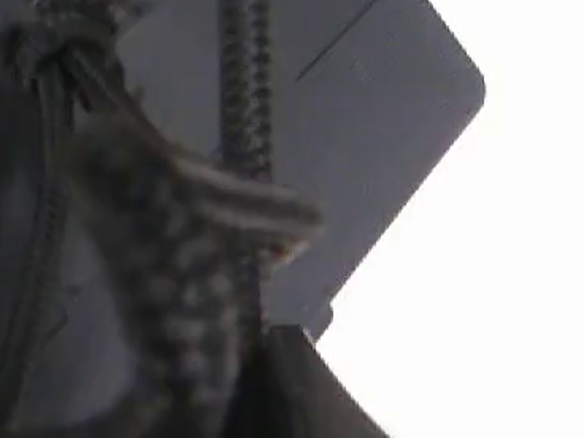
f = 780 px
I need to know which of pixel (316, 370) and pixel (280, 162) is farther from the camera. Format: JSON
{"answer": "pixel (280, 162)"}
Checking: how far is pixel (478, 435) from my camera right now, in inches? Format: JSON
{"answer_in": 14.5}
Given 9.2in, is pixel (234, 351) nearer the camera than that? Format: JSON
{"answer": true}
